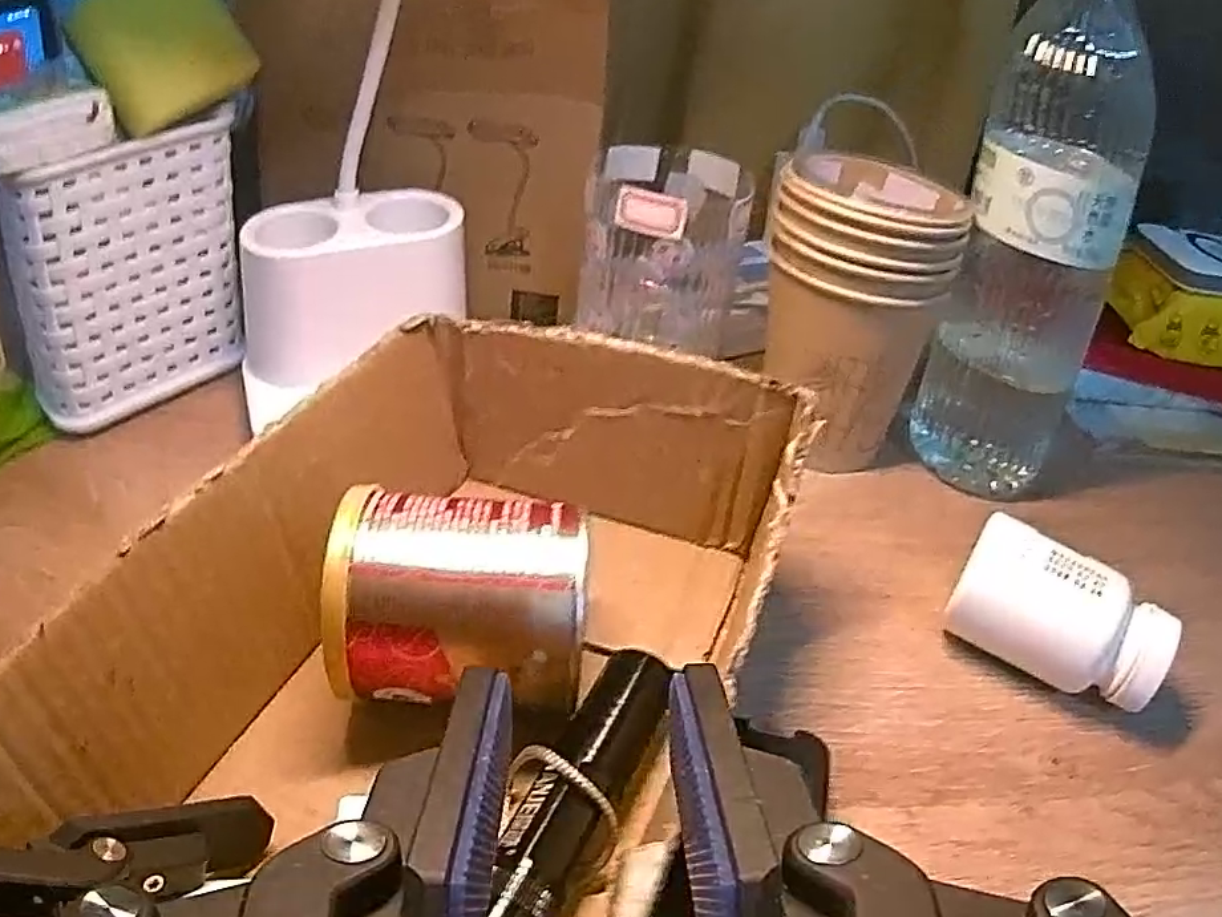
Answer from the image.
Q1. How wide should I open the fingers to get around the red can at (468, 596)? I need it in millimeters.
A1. 61

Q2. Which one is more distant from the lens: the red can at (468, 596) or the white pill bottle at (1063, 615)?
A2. white pill bottle

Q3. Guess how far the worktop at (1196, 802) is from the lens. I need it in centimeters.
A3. 19.3

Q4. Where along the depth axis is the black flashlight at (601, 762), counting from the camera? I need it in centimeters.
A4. 18.2

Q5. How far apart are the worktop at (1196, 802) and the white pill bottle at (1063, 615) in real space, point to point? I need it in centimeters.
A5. 8.4

